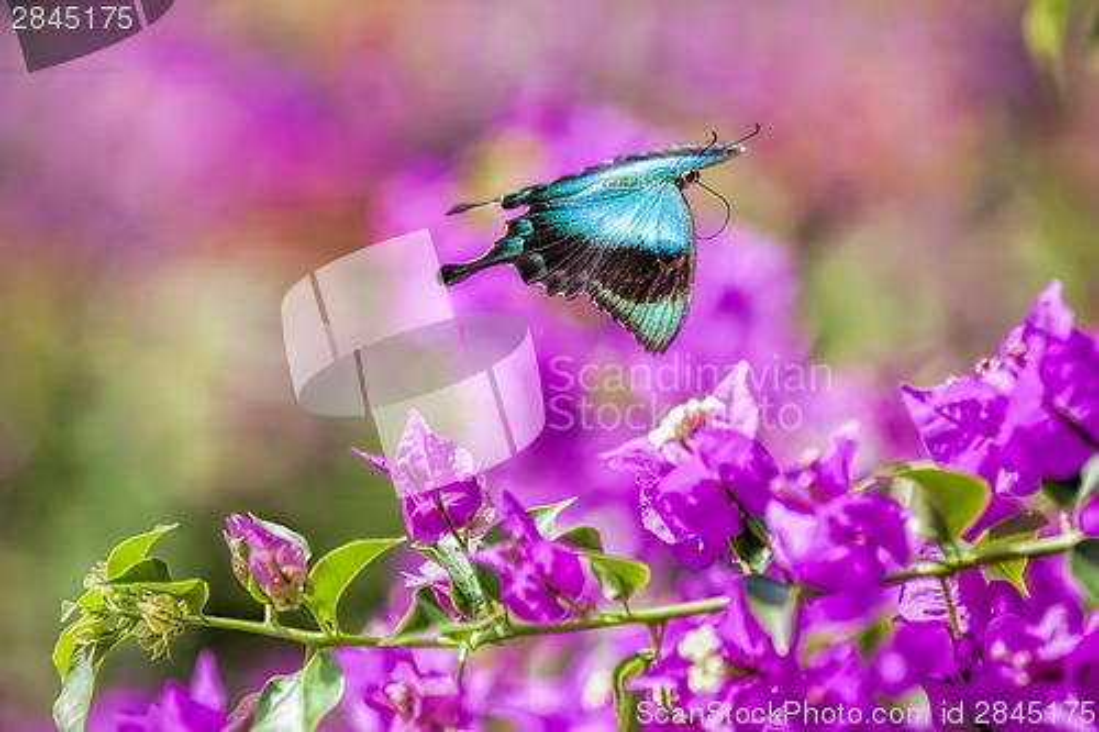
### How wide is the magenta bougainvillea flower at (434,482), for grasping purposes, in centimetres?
4 centimetres

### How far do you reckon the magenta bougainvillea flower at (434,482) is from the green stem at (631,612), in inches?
3 inches

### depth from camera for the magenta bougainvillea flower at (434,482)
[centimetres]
78 centimetres

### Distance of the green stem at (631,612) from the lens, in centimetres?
75 centimetres

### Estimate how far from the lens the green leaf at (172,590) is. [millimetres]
758 millimetres

